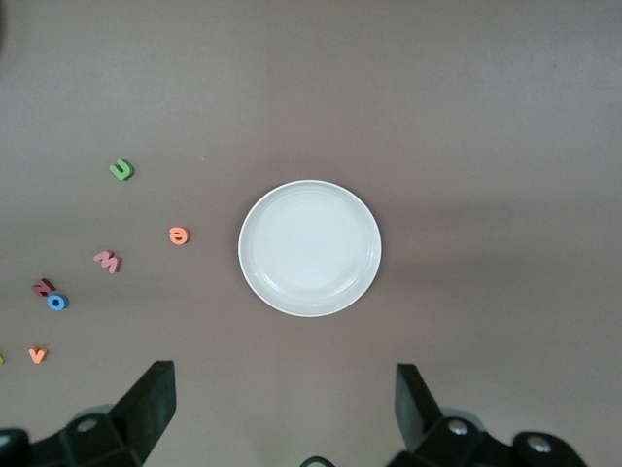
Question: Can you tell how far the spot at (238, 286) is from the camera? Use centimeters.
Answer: Approx. 56.4 centimeters

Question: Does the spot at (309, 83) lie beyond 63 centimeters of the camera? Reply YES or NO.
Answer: NO

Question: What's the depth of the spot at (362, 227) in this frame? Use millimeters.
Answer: Approx. 529 millimeters

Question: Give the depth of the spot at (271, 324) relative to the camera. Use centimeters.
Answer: Approx. 58.1 centimeters

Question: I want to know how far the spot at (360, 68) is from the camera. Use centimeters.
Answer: Approx. 48.6 centimeters

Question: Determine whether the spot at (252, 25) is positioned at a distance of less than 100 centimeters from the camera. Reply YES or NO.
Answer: YES

